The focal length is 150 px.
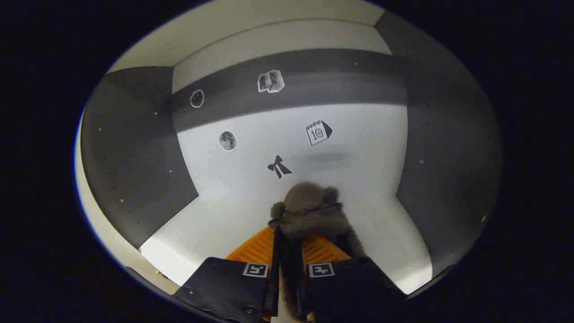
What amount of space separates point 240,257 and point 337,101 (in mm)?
251

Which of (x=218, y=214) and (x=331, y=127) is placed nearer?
(x=331, y=127)

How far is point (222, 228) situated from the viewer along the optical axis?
8.75 inches

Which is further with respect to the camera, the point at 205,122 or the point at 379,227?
the point at 205,122

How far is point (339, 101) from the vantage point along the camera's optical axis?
19.9 centimetres

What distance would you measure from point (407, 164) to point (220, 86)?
39.0 cm

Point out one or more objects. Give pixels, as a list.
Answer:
- brown furry shoe [311, 215]

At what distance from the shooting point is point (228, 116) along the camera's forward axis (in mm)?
241

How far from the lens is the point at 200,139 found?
27.2cm

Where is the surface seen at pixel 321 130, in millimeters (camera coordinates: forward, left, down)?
(224, -55, -64)

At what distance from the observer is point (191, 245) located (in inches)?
6.72

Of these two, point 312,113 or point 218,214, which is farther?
point 218,214

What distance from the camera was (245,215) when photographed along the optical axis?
10.23 inches

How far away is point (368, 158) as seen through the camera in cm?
22.5

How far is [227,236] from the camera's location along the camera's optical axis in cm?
20.3

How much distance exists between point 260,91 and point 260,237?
0.24 m

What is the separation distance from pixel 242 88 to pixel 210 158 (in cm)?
18.2

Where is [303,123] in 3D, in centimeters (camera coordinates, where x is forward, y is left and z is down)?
(22.5, -2.6, -7.7)
